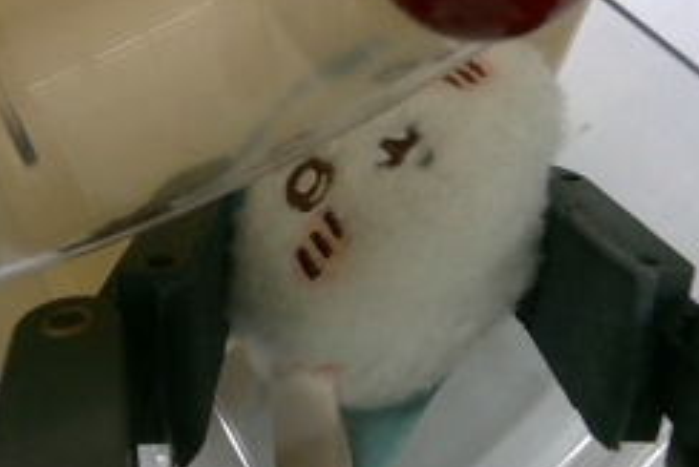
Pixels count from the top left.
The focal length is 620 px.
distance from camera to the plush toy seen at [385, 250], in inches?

2.9 in

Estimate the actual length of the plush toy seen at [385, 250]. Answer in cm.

4.5 cm

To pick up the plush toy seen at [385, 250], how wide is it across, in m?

0.030 m

